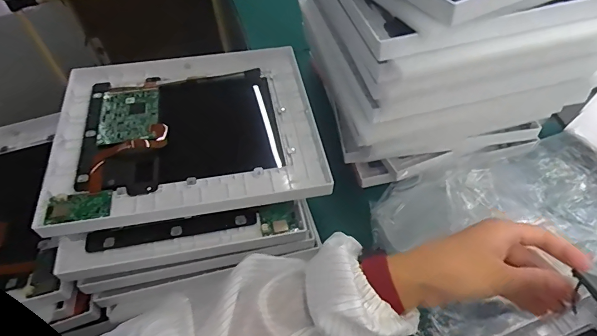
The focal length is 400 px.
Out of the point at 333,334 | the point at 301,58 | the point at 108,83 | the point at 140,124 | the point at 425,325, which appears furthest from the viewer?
the point at 301,58

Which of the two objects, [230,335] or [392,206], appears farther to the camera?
[392,206]

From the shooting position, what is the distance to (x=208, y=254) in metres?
0.43

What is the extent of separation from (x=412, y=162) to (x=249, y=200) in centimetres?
23.3

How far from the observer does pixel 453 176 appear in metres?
0.49

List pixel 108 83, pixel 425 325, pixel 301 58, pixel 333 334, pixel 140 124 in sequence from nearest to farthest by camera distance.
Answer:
pixel 333 334 < pixel 425 325 < pixel 140 124 < pixel 108 83 < pixel 301 58

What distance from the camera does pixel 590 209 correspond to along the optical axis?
45.8cm

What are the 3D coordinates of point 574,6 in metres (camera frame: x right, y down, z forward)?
(0.236, -0.138, 0.344)

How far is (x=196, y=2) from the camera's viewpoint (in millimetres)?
1511

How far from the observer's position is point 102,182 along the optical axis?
0.45 m

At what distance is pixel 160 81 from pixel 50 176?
18.8 cm

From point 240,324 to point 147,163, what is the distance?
0.748 ft

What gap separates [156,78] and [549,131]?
533 mm

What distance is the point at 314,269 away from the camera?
31.7 centimetres

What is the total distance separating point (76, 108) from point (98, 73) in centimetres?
6.7

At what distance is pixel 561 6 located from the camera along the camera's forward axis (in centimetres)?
34.4

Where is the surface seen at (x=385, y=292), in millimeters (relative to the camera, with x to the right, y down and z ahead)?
(66, 94, 304)

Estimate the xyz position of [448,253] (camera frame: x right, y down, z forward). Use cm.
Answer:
(11.3, 6.4, 30.3)

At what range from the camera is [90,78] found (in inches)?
21.42

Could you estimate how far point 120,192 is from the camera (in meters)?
0.43

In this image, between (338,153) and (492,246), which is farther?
(338,153)

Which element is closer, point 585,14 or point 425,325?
point 585,14

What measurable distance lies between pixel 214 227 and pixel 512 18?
1.142 ft
